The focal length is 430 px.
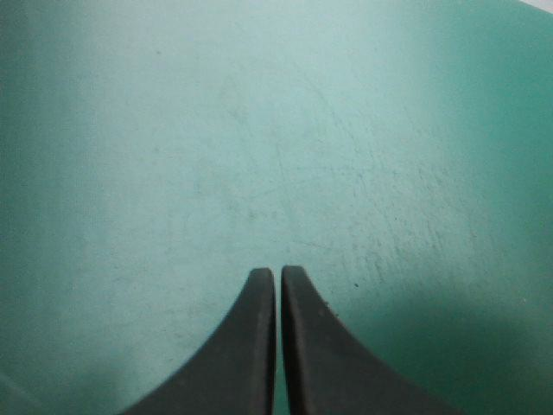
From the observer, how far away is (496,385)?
1.082 feet

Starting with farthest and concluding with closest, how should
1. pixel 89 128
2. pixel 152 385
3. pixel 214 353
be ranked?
pixel 89 128 → pixel 152 385 → pixel 214 353

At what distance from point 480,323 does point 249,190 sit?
218mm

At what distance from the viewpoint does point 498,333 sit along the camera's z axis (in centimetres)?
35.4

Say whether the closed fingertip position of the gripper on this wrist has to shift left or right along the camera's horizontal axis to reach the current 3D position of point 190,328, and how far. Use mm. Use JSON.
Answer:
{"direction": "left", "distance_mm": 50}

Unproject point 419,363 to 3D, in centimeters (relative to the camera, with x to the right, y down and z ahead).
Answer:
(10.5, 12.7, 30.8)

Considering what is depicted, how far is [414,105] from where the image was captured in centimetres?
44.1

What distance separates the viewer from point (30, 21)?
29.6 cm

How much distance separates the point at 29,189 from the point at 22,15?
0.433ft

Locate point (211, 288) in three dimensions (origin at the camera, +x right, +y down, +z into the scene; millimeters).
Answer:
(-39, 64, 267)

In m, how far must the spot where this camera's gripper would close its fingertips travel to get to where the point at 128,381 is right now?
0.149

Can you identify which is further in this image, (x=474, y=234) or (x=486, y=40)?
(x=486, y=40)

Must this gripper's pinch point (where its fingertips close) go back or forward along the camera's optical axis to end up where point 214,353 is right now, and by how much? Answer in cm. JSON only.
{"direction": "back", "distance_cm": 4.4}

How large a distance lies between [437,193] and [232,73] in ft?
0.701

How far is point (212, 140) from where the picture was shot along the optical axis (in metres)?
0.315

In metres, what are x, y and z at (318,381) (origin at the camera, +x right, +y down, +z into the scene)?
(0.007, 0.030, 0.066)

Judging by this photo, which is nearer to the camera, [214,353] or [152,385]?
[214,353]

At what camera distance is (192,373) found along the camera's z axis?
7.0 cm

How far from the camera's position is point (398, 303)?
323 millimetres

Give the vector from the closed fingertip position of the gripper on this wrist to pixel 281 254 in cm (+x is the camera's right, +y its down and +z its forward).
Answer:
(0.4, 1.6, 17.8)

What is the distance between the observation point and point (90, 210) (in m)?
0.256

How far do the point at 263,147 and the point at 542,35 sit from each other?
54.8cm

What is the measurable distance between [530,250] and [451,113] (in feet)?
0.516

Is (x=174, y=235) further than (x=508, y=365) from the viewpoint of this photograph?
No

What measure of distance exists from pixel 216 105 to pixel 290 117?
0.065 metres

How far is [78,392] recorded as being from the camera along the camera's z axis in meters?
0.214

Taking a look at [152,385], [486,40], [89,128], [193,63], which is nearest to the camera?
[152,385]
